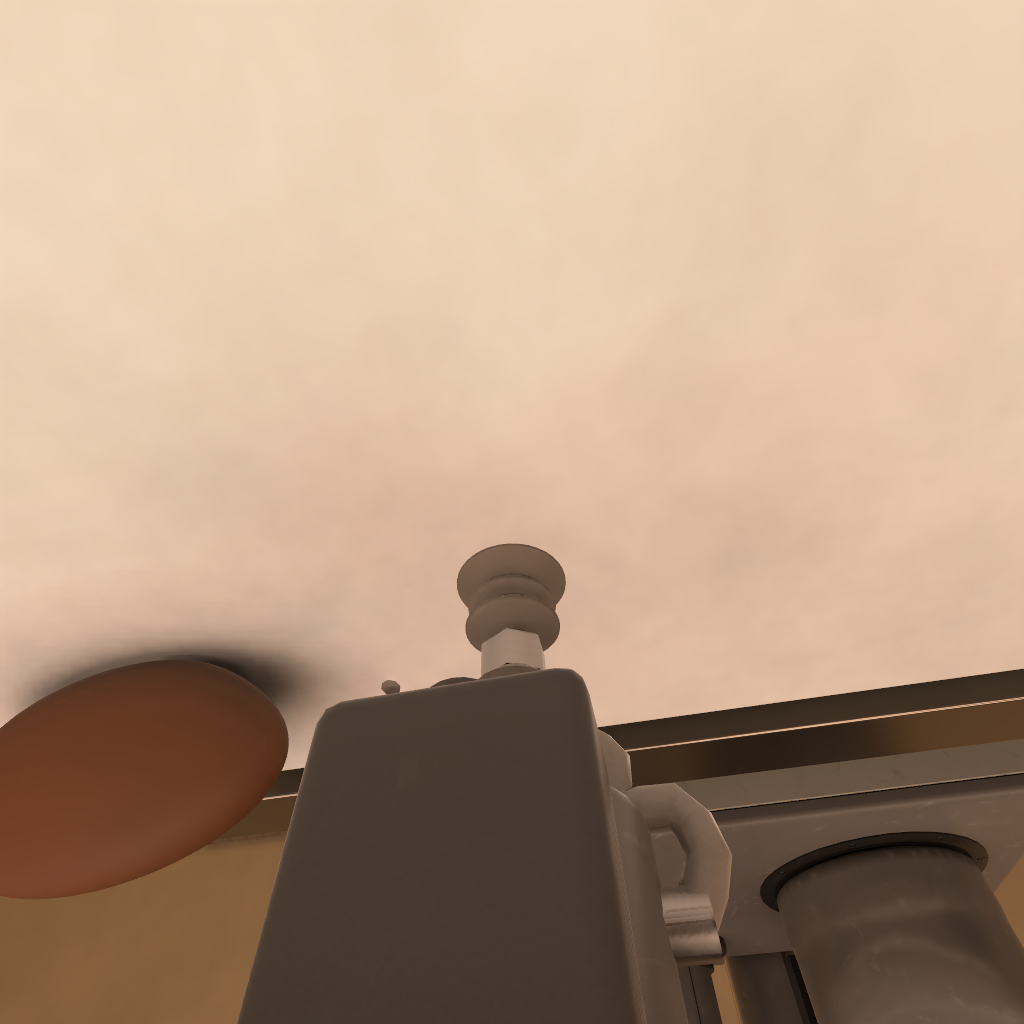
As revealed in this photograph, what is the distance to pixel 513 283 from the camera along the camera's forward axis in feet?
0.460

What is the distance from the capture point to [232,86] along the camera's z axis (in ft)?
0.379

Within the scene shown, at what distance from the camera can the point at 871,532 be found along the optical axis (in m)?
0.192

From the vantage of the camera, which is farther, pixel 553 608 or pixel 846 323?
pixel 846 323

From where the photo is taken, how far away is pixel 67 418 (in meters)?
0.160

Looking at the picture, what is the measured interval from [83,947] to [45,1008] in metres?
0.176

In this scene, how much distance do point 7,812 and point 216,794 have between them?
6.9 centimetres

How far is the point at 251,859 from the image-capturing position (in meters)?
2.271

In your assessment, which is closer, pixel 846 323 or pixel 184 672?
pixel 846 323

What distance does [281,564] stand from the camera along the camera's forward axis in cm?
19.5

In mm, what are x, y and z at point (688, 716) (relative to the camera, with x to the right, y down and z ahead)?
(90, 104, 299)

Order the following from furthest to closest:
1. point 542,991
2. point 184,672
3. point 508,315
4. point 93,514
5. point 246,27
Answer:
point 184,672
point 93,514
point 508,315
point 246,27
point 542,991

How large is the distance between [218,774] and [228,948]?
2515 millimetres

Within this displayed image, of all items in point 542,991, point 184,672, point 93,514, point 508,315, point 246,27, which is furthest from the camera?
point 184,672

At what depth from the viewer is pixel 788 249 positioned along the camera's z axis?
0.449 feet

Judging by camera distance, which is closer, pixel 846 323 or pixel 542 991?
pixel 542 991

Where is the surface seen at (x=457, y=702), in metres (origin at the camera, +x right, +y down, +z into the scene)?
(-0.006, 0.021, 0.064)

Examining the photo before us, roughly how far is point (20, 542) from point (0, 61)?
0.135 metres

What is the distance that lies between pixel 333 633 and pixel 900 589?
206 millimetres

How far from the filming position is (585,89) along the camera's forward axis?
11.7cm

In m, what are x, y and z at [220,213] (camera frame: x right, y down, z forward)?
(-0.064, -0.066, 0.130)

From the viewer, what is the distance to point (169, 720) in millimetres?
193

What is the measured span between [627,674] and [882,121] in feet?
0.620
